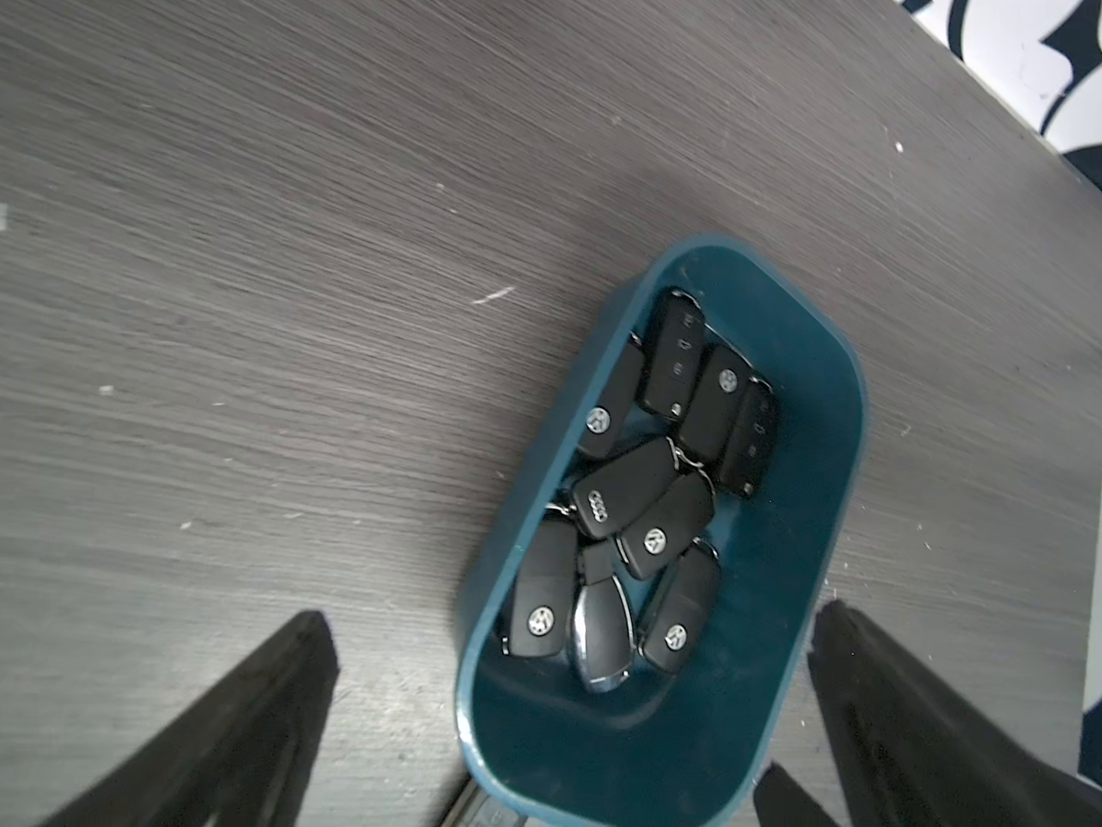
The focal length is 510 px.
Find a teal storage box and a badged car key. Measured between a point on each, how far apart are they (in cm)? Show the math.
Teal storage box: pixel (649, 755), depth ≈ 26.9 cm
Badged car key: pixel (654, 541), depth ≈ 27.9 cm
Offset in the image plane ≈ 10.2 cm
Depth offset = 27.9 - 26.9 = 1.0 cm
Distance = √(offset in the image plane² + depth offset²) = √(10.2² + 1.0²) = 10.2 cm
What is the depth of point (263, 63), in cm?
22.7
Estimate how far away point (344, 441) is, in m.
0.236
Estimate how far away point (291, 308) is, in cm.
22.8
